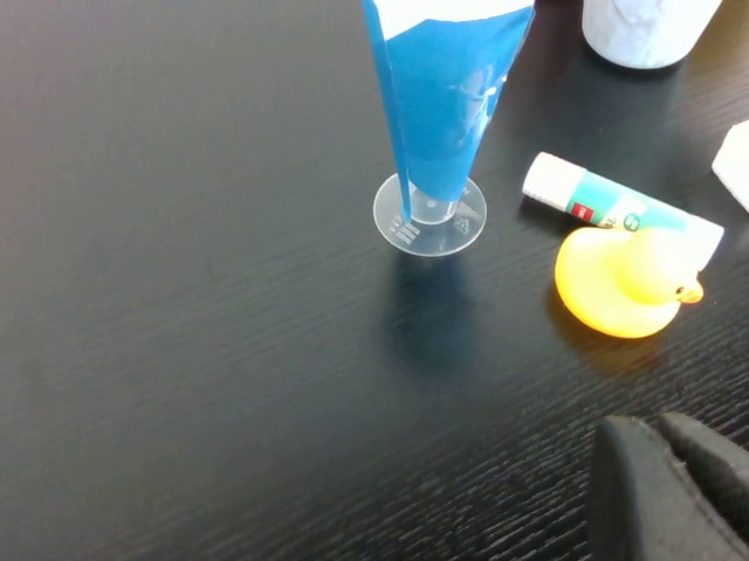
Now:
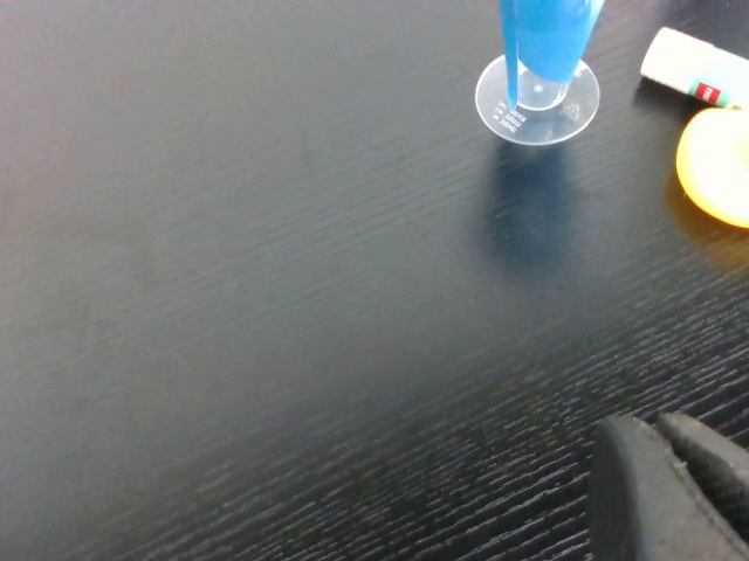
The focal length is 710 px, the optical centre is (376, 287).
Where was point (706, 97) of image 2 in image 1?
[581, 215]
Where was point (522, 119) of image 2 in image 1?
[416, 232]
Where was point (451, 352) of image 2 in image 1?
[348, 461]
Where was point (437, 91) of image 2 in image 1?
[338, 203]
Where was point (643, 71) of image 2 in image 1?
[524, 191]
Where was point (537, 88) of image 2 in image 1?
[429, 204]
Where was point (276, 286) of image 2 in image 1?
[174, 396]
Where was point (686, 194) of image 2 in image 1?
[565, 306]
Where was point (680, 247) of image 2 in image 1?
[561, 355]
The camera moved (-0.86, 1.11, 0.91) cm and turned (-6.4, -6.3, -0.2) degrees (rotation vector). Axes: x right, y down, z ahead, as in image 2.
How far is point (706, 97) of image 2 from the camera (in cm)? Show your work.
Match in image 1: (581, 215)
Lens distortion: small
Without the rotation = (581, 215) rotated by (6.4, 6.3, 0.2) degrees = (674, 130)
Shift in y = 130 - 97 = 33 px
Pixels from centre = 130 - 287 = -157 px
Depth = (focal length * move down - pixels from centre * move ahead) / shift = (710 * 1.11 - (-157) * 0.91) / 33 = (788.1 - (-142.87)) / 33 = 930.97 / 33 = 28.2 cm
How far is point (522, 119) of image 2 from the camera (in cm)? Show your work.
Match in image 1: (416, 232)
Lens distortion: small
Without the rotation = (416, 232) rotated by (6.4, 6.3, 0.2) degrees = (497, 150)
Shift in y = 150 - 119 = 31 px
Pixels from centre = 150 - 287 = -137 px
Depth = (focal length * move down - pixels from centre * move ahead) / shift = (710 * 1.11 - (-137) * 0.91) / 31 = (788.1 - (-124.67)) / 31 = 912.77 / 31 = 29.4 cm
